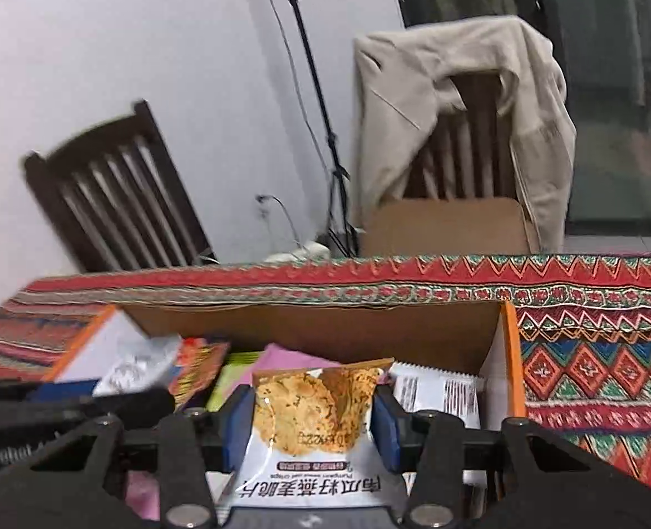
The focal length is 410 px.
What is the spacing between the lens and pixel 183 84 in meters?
1.13

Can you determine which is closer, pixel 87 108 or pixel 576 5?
pixel 87 108

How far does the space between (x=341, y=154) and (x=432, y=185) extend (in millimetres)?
663

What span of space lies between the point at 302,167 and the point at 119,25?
1.06 m

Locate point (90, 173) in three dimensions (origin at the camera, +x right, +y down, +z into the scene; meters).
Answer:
(-0.513, -0.210, 0.794)

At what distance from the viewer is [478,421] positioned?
209 mm

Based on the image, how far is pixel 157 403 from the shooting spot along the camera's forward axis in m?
0.15

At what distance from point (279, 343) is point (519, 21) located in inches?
35.38

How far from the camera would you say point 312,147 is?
175.2 cm

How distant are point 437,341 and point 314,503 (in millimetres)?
178

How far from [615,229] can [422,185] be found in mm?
1177

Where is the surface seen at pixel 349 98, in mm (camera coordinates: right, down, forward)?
(96, -659, 1551)

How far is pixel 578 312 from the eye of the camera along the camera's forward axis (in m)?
0.29

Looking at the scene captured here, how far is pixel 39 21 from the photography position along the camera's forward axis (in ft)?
2.12

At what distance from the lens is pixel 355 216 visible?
45.74 inches

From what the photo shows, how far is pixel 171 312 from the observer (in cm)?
32.8

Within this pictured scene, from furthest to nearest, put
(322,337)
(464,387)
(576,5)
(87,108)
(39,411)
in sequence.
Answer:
1. (576,5)
2. (87,108)
3. (322,337)
4. (464,387)
5. (39,411)

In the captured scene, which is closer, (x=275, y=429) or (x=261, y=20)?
(x=275, y=429)

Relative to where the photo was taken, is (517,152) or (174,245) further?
(174,245)

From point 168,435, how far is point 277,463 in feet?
0.13

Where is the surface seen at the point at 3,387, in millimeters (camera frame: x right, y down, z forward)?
(-168, 61, 160)

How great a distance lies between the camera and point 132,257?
0.90m

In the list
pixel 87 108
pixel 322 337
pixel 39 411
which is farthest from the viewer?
pixel 87 108
